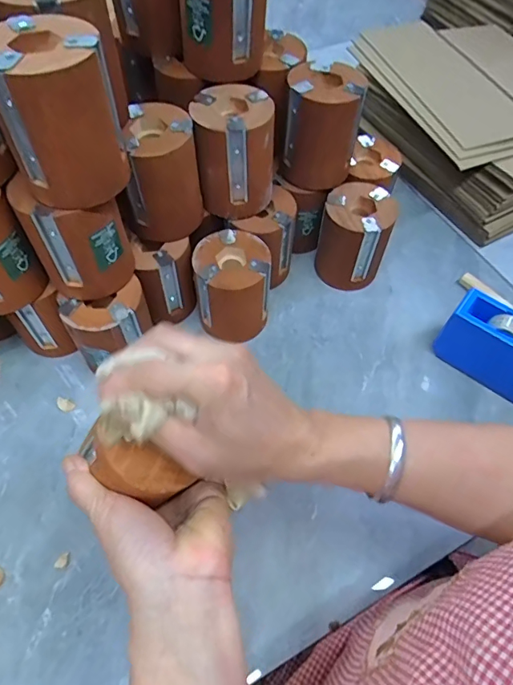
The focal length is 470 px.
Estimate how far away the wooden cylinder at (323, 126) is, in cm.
49.1
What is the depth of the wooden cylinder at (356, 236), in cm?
54.6
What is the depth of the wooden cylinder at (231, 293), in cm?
50.6
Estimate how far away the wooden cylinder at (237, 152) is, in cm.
46.6
